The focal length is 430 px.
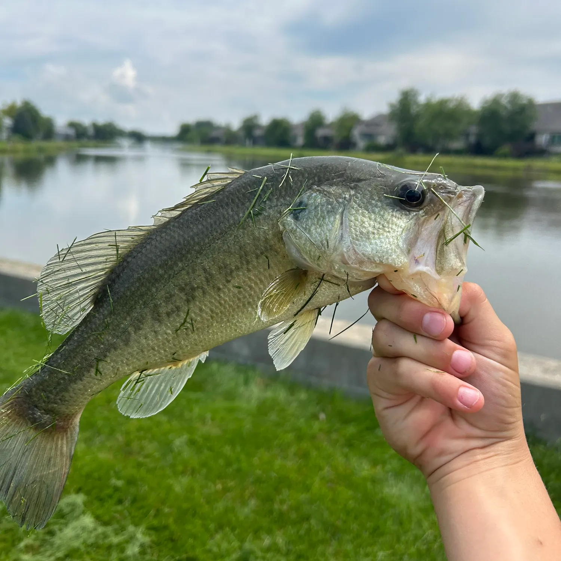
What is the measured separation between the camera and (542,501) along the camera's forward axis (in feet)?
5.32

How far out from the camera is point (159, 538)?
2881 millimetres

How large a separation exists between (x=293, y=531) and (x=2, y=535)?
1.88m

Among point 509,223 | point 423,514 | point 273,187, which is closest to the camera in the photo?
point 273,187

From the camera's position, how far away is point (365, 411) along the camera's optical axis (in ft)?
13.9

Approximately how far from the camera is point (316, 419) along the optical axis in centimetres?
420

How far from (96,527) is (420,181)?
301 centimetres

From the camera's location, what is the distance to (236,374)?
15.8 ft

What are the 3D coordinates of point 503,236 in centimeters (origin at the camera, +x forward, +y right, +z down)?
(1323, 685, -135)

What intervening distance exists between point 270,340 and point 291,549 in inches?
79.8

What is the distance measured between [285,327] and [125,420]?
119 inches

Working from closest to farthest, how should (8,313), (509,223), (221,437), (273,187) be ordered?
(273,187) < (221,437) < (8,313) < (509,223)

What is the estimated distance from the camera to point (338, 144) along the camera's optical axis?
1535 inches

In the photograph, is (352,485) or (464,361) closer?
(464,361)

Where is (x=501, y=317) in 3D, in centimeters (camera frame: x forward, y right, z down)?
(777, 399, 67)

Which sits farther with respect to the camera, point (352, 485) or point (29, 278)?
point (29, 278)

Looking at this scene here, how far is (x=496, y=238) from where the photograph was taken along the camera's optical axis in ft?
42.8

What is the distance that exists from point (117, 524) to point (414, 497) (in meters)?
2.18

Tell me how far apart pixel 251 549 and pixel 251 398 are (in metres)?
1.68

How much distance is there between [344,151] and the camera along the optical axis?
31688mm

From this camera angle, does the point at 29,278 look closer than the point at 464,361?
No

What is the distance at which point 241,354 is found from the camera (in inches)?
200

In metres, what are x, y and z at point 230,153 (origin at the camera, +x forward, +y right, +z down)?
(43.78, -5.04, -12.87)
